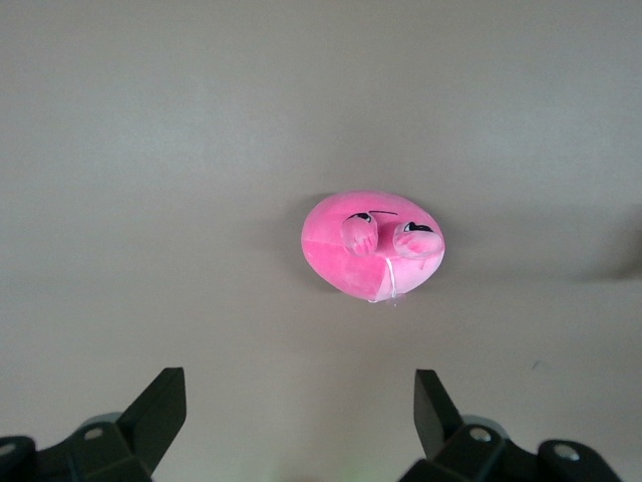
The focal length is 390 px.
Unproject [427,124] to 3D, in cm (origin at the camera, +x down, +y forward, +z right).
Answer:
(-18.0, 57.7, 15.4)

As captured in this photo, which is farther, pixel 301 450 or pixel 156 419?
pixel 301 450

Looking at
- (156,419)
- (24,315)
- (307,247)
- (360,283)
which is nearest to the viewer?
(156,419)

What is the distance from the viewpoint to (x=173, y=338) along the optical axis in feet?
2.105

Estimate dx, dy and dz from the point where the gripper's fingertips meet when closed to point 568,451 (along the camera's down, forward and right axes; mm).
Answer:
(-11, -69, 71)

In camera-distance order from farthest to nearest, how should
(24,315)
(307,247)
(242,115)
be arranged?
1. (24,315)
2. (242,115)
3. (307,247)

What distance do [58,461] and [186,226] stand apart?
53.1cm

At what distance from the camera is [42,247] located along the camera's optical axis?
0.613 m

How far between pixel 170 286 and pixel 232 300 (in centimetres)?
10.2

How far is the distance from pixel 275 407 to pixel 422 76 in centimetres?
57.9

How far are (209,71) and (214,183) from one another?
161mm

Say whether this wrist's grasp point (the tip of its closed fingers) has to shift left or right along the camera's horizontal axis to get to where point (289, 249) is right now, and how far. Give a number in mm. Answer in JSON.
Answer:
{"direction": "left", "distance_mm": 44}

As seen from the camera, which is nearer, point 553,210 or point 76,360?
point 553,210

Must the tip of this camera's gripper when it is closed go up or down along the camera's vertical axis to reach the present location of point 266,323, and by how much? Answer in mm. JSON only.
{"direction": "down", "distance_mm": 66}

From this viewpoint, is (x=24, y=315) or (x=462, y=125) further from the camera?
(x=24, y=315)

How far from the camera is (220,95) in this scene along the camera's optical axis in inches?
22.47

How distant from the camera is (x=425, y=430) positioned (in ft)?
0.443

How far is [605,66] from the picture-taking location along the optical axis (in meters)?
0.561

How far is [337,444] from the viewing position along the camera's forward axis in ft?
2.221

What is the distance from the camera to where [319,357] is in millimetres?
647

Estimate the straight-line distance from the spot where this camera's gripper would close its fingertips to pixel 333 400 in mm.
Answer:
537

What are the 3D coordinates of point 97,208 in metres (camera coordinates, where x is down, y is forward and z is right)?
(-0.058, 0.602, -0.353)

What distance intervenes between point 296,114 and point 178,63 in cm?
18.7

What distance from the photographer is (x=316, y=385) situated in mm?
656

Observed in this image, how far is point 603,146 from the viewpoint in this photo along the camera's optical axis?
582 mm

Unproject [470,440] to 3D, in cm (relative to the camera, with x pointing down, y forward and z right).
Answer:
(5.2, 10.3, 3.9)

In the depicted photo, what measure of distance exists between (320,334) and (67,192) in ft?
1.494
